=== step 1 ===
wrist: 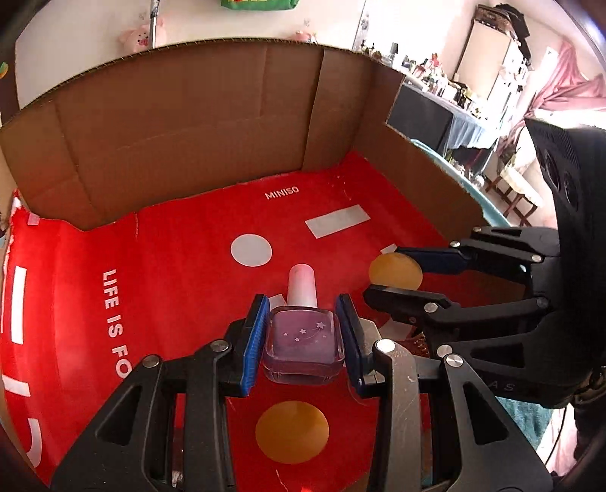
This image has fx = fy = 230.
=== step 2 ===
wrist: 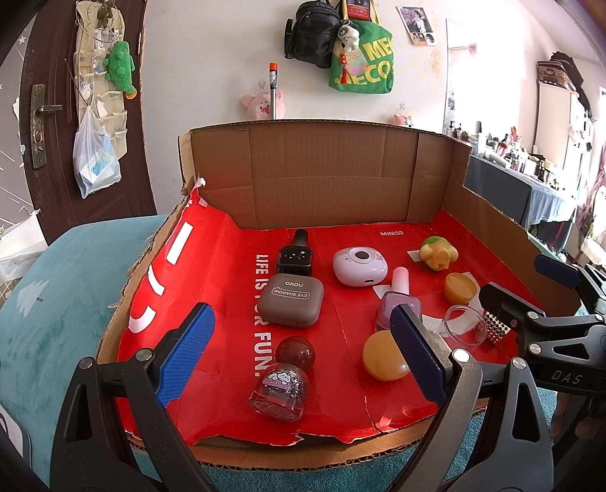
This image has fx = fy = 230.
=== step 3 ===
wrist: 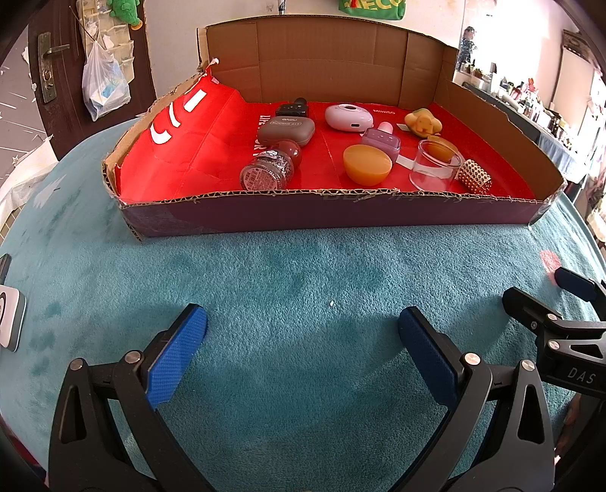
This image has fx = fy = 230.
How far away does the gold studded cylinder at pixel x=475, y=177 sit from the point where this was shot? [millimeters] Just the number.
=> 162
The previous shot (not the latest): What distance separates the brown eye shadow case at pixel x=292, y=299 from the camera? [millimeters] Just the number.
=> 175
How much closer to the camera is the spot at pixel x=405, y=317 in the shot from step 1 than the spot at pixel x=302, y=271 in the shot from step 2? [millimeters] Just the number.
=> 93
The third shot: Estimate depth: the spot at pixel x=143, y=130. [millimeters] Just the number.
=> 122
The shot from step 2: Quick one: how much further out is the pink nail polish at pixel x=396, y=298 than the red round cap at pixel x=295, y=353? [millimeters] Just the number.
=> 40
